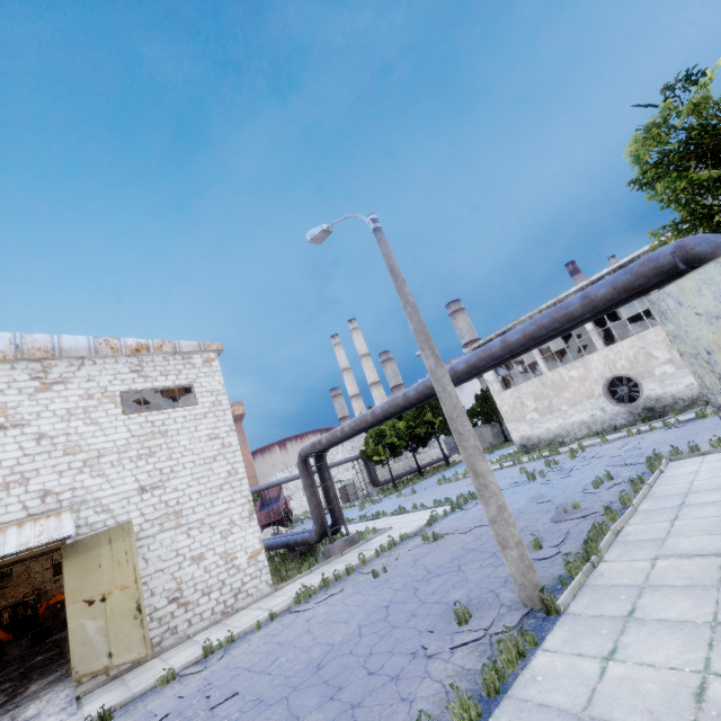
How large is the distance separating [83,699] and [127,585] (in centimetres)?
294

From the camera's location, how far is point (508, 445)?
45.2 m

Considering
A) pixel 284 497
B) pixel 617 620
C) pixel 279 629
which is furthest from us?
pixel 284 497

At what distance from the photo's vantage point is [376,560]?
13.7 meters

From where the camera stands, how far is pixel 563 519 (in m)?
10.6

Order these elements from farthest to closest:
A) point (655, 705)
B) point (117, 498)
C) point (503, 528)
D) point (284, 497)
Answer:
point (284, 497), point (117, 498), point (503, 528), point (655, 705)

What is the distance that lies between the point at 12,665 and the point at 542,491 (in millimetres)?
25514

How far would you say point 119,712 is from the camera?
8461 millimetres

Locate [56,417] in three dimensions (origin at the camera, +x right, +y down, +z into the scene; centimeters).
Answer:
(-1113, 209, 1322)

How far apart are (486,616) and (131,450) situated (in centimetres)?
1359

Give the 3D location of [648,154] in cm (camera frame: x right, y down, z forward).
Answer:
(723, -516, 905)

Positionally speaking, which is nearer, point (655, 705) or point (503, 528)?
point (655, 705)

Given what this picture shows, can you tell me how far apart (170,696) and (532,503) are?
494 inches

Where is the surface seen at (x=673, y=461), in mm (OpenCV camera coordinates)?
(10928, 3524, 12602)

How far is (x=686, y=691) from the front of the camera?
12.6 feet

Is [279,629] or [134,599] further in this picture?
[134,599]

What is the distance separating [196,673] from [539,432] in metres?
26.6

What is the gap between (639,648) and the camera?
15.3ft

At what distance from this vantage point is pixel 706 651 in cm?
424

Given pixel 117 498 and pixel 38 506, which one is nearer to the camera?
pixel 38 506

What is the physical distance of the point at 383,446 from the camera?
43.1m

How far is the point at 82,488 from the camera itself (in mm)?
12789

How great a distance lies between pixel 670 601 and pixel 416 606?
16.3ft
